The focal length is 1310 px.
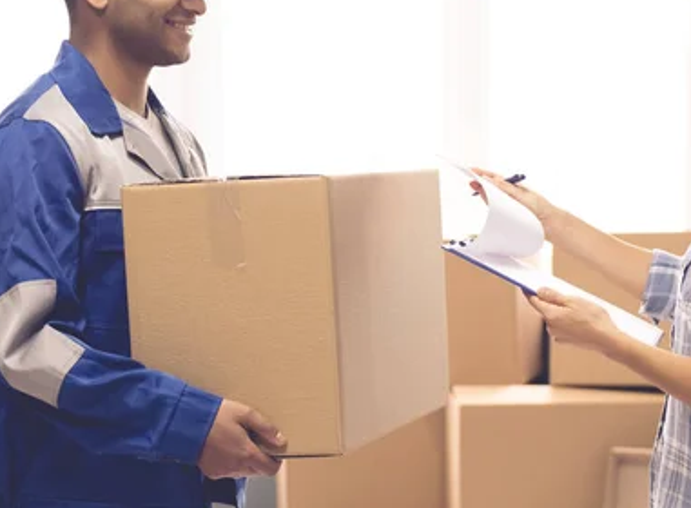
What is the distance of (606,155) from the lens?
3081 mm

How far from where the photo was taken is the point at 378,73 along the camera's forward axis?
10.7 ft

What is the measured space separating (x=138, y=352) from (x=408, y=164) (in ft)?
6.20

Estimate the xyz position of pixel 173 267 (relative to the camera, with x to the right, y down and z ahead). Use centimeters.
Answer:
(-18, 1, 140)

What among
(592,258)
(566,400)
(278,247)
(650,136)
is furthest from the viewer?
(650,136)

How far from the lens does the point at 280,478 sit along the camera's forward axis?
2.89m

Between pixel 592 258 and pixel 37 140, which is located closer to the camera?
pixel 37 140

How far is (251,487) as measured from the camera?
10.6 ft

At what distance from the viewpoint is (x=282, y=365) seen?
1.38 meters

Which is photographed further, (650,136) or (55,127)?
(650,136)

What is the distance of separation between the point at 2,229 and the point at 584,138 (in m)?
1.95

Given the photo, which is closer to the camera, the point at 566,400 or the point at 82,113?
the point at 82,113

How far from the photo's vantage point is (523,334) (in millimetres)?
2696

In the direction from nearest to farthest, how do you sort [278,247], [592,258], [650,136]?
1. [278,247]
2. [592,258]
3. [650,136]

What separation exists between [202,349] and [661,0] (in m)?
1.97

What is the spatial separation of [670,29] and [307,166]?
955 millimetres

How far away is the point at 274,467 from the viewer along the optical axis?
1408 mm

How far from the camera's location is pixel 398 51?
324 centimetres

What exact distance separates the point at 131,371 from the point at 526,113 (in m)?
1.93

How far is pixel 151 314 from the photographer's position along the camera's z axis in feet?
4.65

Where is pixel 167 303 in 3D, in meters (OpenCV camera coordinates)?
(-0.19, 0.05, 1.41)

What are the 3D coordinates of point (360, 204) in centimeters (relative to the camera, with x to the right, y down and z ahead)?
(2, -5, 140)

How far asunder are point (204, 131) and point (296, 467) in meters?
1.04
